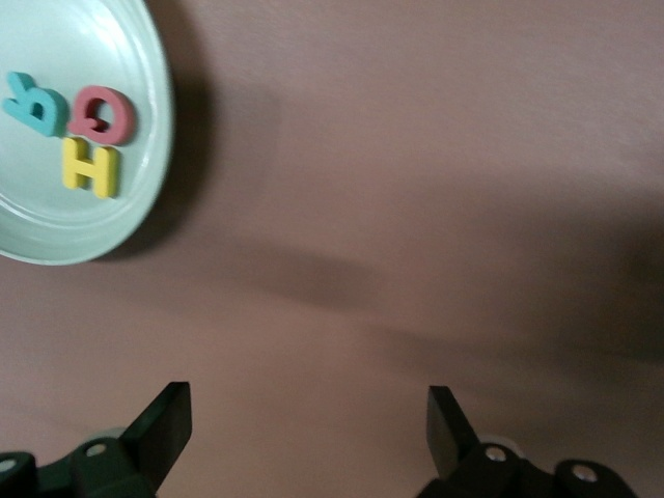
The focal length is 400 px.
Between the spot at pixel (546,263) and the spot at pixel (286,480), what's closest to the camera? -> the spot at pixel (546,263)
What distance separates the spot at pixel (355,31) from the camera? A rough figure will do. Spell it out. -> twenty centimetres
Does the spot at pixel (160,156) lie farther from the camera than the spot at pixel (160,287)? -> no
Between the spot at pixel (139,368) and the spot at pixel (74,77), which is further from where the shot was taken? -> the spot at pixel (139,368)
